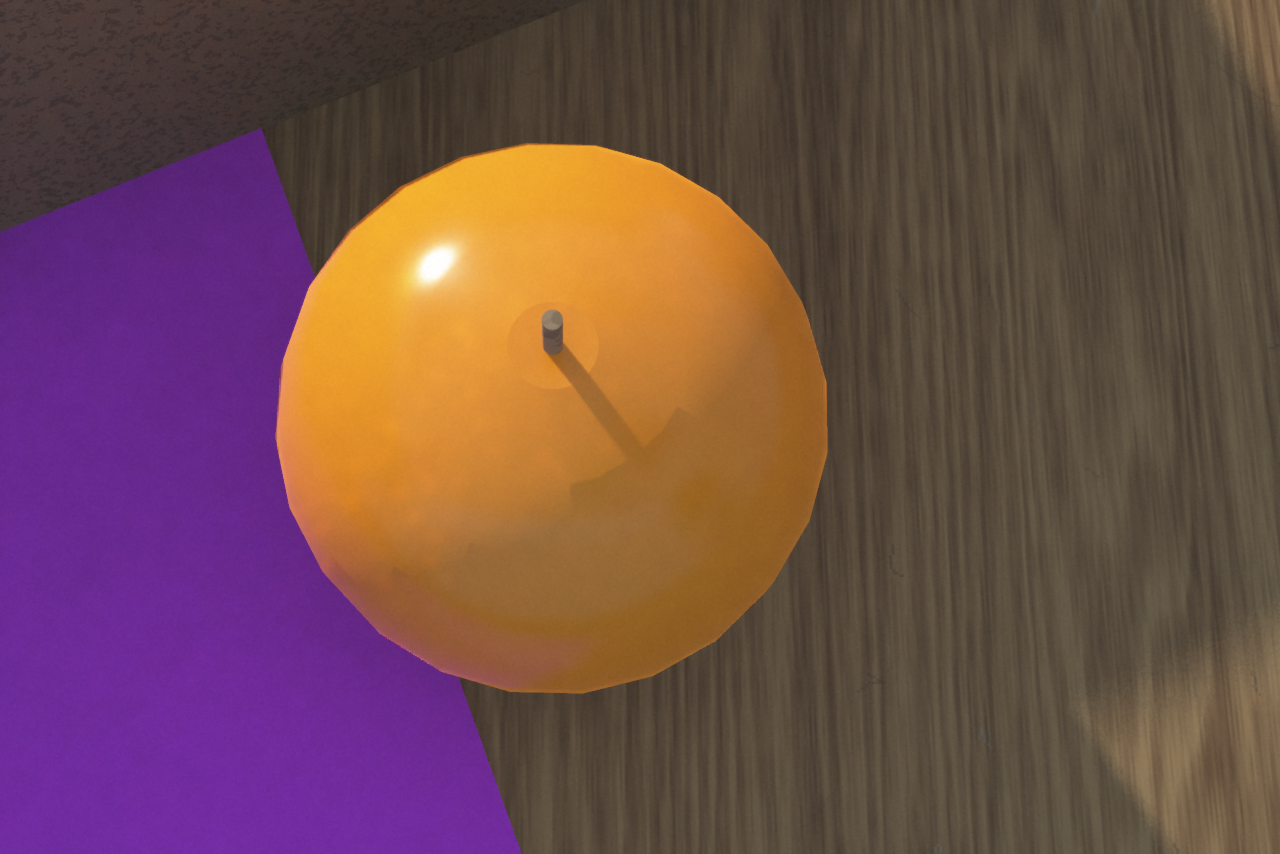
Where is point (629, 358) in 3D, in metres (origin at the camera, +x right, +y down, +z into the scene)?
(-0.001, -0.008, 0.200)

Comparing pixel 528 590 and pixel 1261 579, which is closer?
pixel 528 590

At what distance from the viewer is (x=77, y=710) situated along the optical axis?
25.7cm

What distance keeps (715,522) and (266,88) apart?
118 millimetres

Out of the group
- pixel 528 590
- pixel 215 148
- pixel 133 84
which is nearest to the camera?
pixel 528 590

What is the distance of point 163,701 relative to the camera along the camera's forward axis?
25.7 cm

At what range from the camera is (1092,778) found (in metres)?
0.262

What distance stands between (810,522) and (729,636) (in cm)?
2.3

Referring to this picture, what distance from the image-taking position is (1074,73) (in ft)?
0.958

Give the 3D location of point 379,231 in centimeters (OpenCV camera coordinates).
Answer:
(-3.4, -2.6, 21.4)

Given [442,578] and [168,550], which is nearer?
[442,578]

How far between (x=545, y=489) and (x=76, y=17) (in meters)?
0.099

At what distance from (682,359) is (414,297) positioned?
3.4cm

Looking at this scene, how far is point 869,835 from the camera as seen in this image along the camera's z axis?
258 millimetres

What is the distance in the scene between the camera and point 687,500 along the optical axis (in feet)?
0.664

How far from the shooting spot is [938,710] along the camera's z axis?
26.3 centimetres

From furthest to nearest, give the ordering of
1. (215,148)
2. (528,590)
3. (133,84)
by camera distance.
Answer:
(215,148), (133,84), (528,590)

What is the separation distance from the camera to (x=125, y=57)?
0.798 ft

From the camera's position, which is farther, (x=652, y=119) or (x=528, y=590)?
(x=652, y=119)

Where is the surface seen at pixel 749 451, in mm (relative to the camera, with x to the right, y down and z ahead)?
(14, 3, 207)

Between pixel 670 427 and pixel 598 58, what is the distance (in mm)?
110

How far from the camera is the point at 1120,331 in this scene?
0.280 metres

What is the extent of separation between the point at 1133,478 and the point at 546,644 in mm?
117
